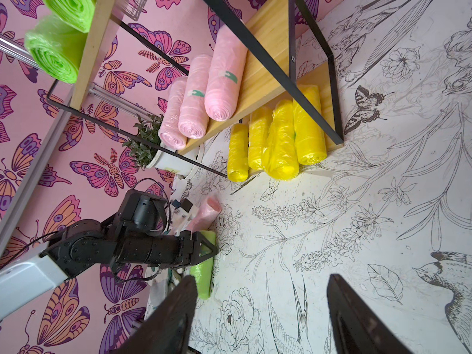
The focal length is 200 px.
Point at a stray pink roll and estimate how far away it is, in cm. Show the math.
Location: (174, 139)
Endpoints: (172, 148), (173, 83)
Apparent span = √((173 - 172)² + (148 - 83)²) = 65 px
Actual span ≈ 12.7 cm
Depth = focal length × actual span / apparent span = 200 × 12.7 / 65 = 39.1 cm
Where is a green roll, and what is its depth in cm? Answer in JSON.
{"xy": [54, 42], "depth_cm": 22.0}
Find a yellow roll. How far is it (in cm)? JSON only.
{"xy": [310, 134], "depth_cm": 34.8}
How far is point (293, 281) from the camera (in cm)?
34.0
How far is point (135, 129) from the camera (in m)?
0.85
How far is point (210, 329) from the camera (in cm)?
43.8
